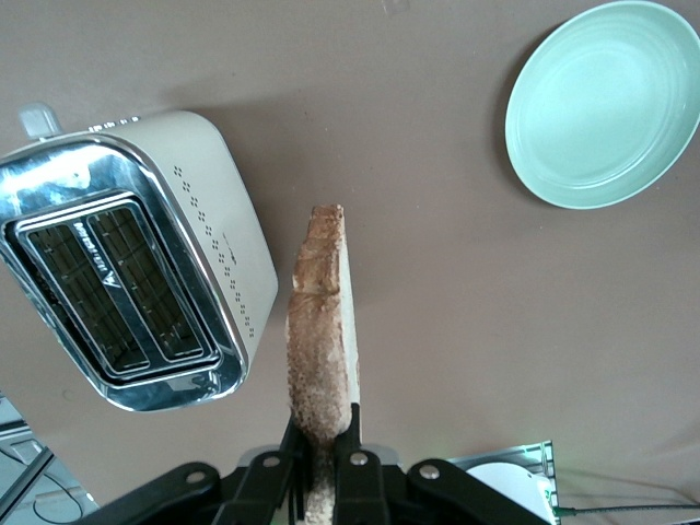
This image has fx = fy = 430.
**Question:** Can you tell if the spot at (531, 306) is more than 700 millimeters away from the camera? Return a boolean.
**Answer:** false

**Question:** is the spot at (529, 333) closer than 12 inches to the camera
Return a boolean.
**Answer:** false

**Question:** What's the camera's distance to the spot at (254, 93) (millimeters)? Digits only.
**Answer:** 447

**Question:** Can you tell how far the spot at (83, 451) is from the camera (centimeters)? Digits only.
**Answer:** 68.4

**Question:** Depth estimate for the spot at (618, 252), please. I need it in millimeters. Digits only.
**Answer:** 523

